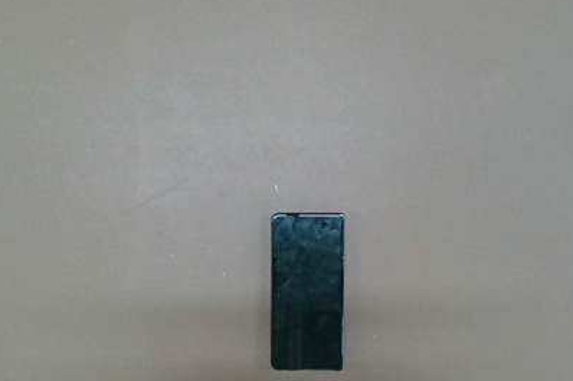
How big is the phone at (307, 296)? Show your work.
Real span: about 15.6 cm
Endpoints: (307, 213), (307, 368)
Span in pixels = 368 - 213 = 155 px
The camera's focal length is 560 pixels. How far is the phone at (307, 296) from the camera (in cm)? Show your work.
Distance from the camera = focal length * real span / span in pixels = 560 * 15.6 / 155 = 56.4 cm
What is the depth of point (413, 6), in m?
0.533
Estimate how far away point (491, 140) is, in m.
0.542
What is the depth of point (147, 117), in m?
0.546
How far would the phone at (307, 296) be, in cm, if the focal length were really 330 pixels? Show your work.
Distance from the camera = focal length * real span / span in pixels = 330 * 15.6 / 155 = 33.2 cm
